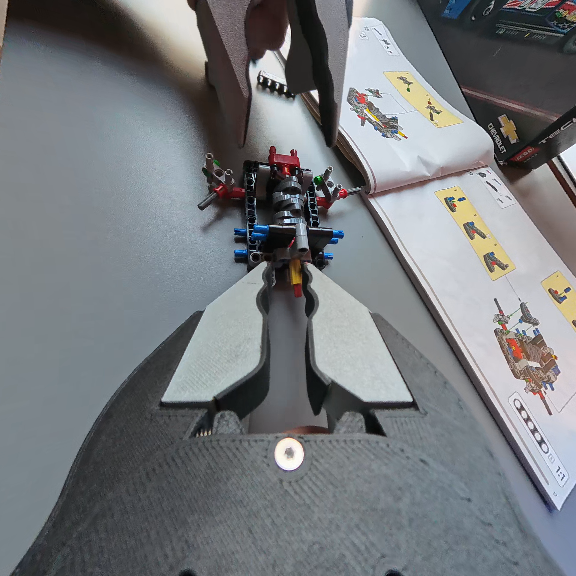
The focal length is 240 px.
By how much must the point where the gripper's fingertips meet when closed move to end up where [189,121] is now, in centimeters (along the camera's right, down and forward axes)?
(-8.0, -12.2, 4.3)

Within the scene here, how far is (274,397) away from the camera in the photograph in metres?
0.144

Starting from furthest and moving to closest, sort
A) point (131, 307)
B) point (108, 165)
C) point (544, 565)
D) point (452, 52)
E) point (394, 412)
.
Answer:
1. point (452, 52)
2. point (108, 165)
3. point (131, 307)
4. point (394, 412)
5. point (544, 565)

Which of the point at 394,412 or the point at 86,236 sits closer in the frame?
the point at 394,412

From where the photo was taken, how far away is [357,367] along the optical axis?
73 millimetres

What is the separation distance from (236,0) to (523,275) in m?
0.307

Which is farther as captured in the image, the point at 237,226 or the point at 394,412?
the point at 237,226

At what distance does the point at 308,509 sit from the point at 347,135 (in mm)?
251

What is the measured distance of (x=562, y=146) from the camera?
0.281 meters

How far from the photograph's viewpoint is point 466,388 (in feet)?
0.594

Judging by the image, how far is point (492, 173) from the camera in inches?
10.98

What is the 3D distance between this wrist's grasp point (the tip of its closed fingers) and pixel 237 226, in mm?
53

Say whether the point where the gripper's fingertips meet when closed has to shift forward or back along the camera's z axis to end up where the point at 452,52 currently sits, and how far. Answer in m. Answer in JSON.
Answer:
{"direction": "forward", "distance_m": 0.196}

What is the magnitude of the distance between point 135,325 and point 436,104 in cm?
39.2

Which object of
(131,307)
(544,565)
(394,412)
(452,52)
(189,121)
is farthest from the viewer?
(452,52)

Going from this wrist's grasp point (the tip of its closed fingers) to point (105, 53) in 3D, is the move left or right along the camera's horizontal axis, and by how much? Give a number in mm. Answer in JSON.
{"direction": "left", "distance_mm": 148}

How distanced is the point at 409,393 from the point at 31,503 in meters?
0.162

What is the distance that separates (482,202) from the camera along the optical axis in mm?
254

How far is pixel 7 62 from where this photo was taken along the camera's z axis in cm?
17.0

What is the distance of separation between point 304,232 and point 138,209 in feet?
0.370

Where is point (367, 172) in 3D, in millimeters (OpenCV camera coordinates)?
(68, -98, 205)

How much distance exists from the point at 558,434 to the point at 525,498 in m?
0.057

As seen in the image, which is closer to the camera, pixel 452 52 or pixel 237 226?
pixel 237 226

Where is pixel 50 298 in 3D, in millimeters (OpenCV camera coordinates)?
(-128, 6, 131)

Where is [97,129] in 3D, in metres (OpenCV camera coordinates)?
(-0.136, -0.113, 0.172)

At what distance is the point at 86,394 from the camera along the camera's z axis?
0.121 m

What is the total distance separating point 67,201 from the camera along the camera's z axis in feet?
0.492
